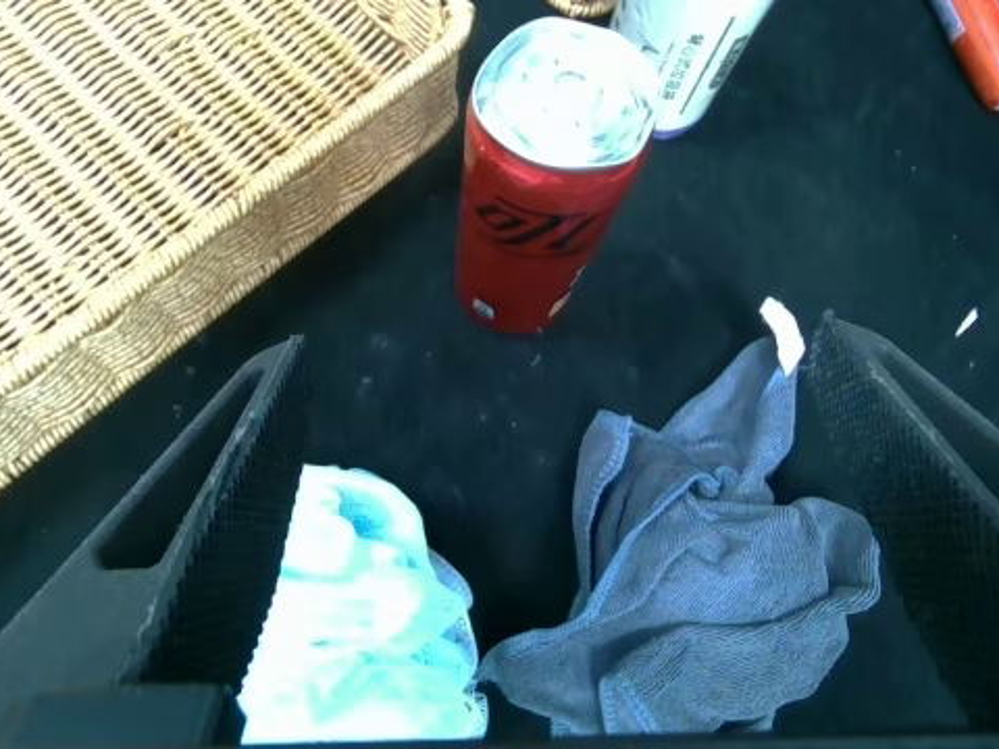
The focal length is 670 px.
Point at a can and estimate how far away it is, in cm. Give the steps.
Position in the image: (544, 177)
Edge pixels: (466, 156), (622, 198)
Span in pixels = √((622 - 466)² + (198 - 156)²) = 162 px
Real span ≈ 5.0 cm
Distance = focal length · real span / span in pixels = 670 · 5.0 / 162 = 20.7 cm
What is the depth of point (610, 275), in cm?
33.7
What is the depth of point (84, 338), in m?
0.241
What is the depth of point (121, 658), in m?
0.063
